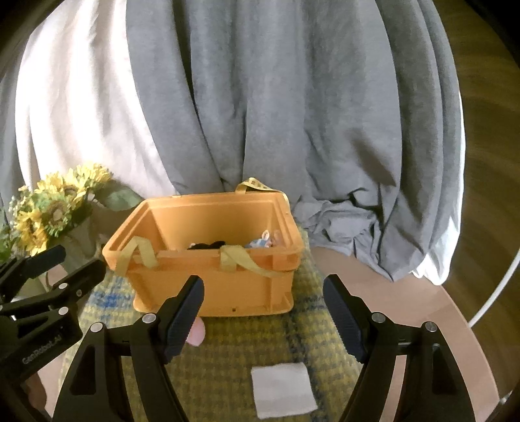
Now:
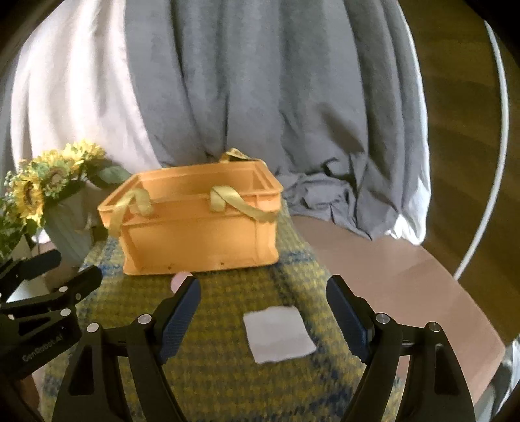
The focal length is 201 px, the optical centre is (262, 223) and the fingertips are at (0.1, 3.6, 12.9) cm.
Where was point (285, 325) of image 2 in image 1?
[291, 383]
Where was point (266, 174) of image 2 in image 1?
[285, 213]
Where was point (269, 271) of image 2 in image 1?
[282, 320]
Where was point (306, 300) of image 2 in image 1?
[316, 356]
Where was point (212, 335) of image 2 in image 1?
[220, 384]
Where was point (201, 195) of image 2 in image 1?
[211, 254]
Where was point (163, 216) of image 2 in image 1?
[170, 269]
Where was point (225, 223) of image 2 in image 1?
[237, 276]
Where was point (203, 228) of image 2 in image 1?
[214, 280]
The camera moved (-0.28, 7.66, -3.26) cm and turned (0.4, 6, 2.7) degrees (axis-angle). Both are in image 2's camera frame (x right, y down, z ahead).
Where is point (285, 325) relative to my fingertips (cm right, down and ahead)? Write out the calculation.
Same point in image 1: (291, 383)
Lens distortion: too large to triangulate
Depth by eye ≈ 22.8 cm
Right of the camera ≈ 2.9 cm
Down from the camera ≈ 12.9 cm
Offset = (right, down, depth) - fingertips = (2.9, 12.9, 22.8) - (0.1, 3.6, 12.9) = (2.8, 9.3, 9.9) cm
Between the fingers? no
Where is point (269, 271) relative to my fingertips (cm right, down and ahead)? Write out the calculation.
Same point in image 1: (282, 320)
Lens distortion: too large to triangulate
Depth by eye ≈ 32.9 cm
Right of the camera ≈ 1.2 cm
Down from the camera ≈ 8.0 cm
Offset = (right, down, depth) - fingertips = (1.2, 8.0, 32.9) - (0.1, 3.6, 12.9) = (1.1, 4.4, 20.0) cm
Between the fingers? no
